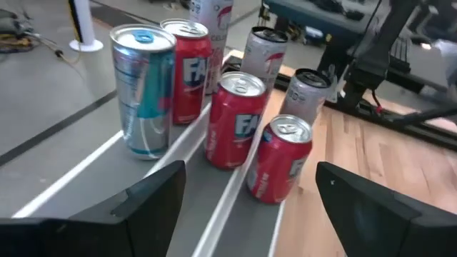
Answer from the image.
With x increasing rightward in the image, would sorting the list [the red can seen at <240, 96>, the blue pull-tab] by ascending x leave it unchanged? no
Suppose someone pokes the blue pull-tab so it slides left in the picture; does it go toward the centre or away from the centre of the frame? away from the centre
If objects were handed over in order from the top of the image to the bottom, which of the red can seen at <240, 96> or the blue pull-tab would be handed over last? the red can
